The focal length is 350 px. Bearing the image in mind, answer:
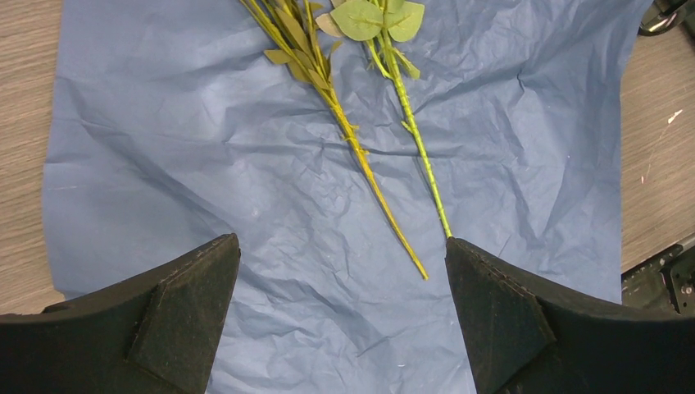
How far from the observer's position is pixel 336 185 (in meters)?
0.316

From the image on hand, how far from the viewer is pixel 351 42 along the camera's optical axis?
1.008 ft

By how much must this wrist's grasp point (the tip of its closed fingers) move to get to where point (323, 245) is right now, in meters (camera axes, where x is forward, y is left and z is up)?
(0.165, 0.018, -0.024)

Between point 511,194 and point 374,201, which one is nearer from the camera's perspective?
point 374,201

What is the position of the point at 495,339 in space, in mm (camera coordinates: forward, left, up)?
(100, -42, -40)

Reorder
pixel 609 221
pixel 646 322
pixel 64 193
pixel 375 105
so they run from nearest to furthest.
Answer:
1. pixel 646 322
2. pixel 64 193
3. pixel 375 105
4. pixel 609 221

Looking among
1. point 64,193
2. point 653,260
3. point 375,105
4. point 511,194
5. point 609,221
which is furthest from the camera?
point 653,260

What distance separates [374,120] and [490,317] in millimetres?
238

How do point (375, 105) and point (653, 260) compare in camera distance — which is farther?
point (653, 260)

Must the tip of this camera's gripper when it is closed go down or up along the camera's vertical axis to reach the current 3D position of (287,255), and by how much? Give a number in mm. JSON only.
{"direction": "down", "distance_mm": 31}

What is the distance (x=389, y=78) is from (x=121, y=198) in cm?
23.6

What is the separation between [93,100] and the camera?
25.8 cm

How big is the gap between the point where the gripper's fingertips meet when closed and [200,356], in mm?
66

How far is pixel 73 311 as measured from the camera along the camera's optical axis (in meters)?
0.068

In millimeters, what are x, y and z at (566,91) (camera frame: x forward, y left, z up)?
(370, -232, 112)

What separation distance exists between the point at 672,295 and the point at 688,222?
94 mm

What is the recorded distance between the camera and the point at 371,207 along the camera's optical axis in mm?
327

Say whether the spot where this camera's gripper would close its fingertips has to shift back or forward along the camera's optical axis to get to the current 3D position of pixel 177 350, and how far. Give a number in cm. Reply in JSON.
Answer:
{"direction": "back", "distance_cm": 5.4}

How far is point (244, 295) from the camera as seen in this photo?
29.1 cm

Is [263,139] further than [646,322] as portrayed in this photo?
Yes

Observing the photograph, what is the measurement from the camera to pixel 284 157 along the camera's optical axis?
0.302m

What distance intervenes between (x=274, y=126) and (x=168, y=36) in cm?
10.5

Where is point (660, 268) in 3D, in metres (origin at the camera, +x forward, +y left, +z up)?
(0.436, -0.389, -0.087)

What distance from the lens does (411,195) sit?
1.102 feet

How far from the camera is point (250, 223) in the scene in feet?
0.970

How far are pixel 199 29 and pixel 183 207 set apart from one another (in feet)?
0.464
